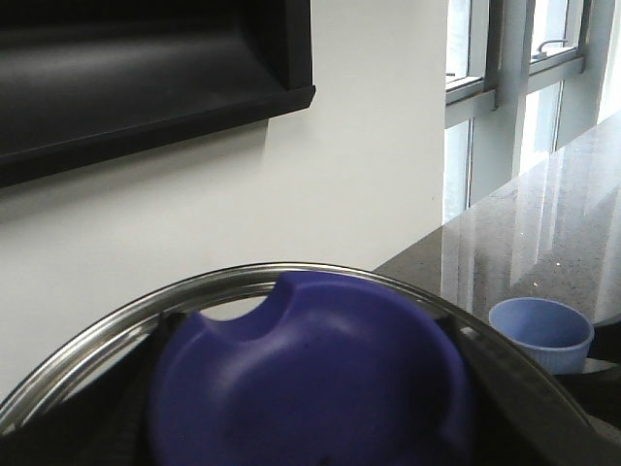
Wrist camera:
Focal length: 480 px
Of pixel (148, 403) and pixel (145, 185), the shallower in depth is pixel (148, 403).
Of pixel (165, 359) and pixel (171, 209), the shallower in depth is pixel (165, 359).
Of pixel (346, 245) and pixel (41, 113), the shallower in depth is pixel (41, 113).
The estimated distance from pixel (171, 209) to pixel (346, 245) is 30.3 centimetres.
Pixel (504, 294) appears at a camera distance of 69.0 centimetres.
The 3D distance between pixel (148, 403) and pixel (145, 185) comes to 39.0 centimetres.
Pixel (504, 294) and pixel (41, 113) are 61.3 centimetres apart.
